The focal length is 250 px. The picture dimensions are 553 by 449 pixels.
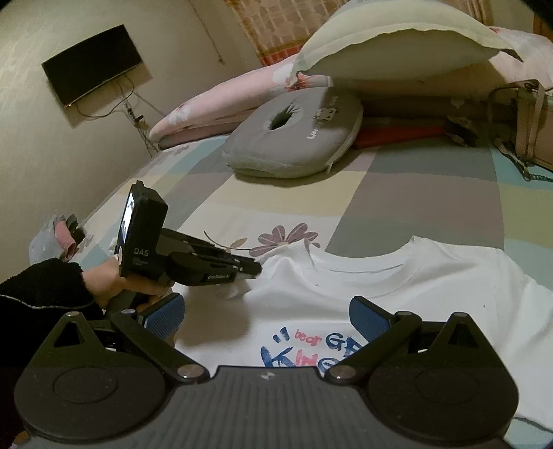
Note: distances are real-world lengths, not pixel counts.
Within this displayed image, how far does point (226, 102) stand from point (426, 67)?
25.82 inches

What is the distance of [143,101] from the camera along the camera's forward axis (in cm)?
165.5

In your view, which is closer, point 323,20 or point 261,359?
point 261,359

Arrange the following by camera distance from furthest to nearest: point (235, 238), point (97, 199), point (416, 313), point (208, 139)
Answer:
point (97, 199)
point (208, 139)
point (235, 238)
point (416, 313)

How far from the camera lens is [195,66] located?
192.3 cm

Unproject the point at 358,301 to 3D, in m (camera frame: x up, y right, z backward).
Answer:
(-0.032, 0.045, -0.119)

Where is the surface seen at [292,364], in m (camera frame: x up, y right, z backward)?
(-0.131, 0.025, -0.240)

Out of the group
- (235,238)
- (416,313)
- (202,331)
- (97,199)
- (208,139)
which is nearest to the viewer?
(416,313)

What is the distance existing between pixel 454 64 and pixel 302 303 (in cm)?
48.7

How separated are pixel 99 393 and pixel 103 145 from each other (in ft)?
6.473

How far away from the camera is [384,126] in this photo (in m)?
0.497

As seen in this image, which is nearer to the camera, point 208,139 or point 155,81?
point 208,139

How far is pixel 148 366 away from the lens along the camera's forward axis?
2.16 inches

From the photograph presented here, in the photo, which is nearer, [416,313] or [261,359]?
[416,313]

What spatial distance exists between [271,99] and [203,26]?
2187mm

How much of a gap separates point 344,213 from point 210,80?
233.9cm

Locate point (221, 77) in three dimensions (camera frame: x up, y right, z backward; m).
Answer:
(1.568, -0.457, -2.165)

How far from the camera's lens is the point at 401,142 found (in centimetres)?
45.1

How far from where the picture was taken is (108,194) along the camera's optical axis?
159.3cm

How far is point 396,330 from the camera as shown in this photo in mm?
76

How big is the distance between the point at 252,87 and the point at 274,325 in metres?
0.699

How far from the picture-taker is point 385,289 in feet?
0.840

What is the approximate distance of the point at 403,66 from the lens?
34.6 centimetres
